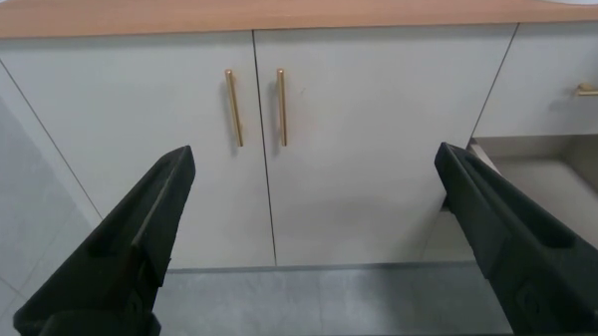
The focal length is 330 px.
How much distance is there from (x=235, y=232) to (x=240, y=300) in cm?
26.1

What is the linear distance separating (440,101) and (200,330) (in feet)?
2.640

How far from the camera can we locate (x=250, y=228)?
778 mm

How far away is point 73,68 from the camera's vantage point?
482 mm

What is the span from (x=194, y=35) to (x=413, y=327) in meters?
0.876

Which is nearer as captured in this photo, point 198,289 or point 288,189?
point 288,189

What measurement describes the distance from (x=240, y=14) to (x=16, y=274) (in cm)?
54.4

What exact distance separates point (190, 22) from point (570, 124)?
0.708 meters

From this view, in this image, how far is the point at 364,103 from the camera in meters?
0.564

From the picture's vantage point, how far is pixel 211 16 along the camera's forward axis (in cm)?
44.1

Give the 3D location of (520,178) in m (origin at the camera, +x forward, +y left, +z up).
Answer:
(0.812, -0.554, -0.027)

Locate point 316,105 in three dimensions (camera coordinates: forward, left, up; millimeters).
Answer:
(561, -29, 108)

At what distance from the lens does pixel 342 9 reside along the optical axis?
1.543ft

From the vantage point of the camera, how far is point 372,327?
87.1 cm

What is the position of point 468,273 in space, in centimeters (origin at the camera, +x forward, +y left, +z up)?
(98.5, -51.7, -32.2)

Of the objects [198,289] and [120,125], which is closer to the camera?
[120,125]

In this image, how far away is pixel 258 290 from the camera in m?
0.940

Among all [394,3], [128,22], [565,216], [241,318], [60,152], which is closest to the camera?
[128,22]

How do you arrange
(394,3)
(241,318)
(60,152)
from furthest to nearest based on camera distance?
(241,318)
(60,152)
(394,3)

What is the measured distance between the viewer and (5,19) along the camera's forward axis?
1.394 feet

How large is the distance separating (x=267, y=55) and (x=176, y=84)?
15.4 cm

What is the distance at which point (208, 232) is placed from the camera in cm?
77.2

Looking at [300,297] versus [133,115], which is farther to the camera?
[300,297]
